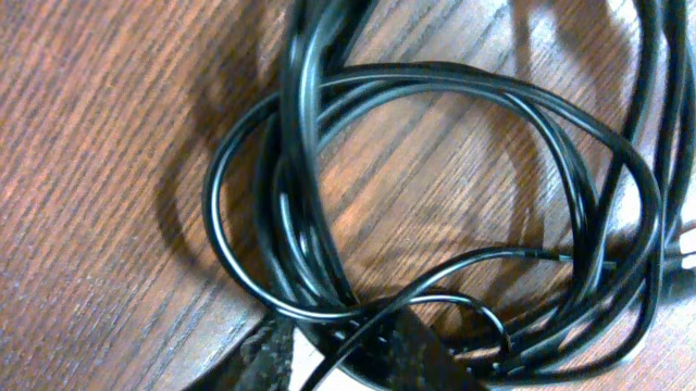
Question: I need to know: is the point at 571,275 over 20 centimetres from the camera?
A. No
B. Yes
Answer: A.

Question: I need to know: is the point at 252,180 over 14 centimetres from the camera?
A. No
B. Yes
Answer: A.

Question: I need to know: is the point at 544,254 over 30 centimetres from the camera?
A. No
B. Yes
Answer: A.

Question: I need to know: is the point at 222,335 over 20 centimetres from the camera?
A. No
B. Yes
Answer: A.

